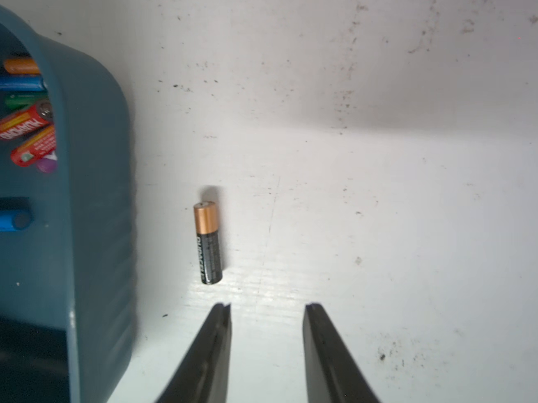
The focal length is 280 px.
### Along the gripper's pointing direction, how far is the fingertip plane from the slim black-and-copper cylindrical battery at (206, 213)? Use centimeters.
around 7.4 cm

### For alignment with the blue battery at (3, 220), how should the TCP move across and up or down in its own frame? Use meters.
left 0.175 m, down 0.028 m

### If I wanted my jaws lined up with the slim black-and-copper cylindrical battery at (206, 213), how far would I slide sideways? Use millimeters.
left 33 mm

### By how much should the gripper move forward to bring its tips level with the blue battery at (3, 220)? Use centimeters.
around 8.7 cm

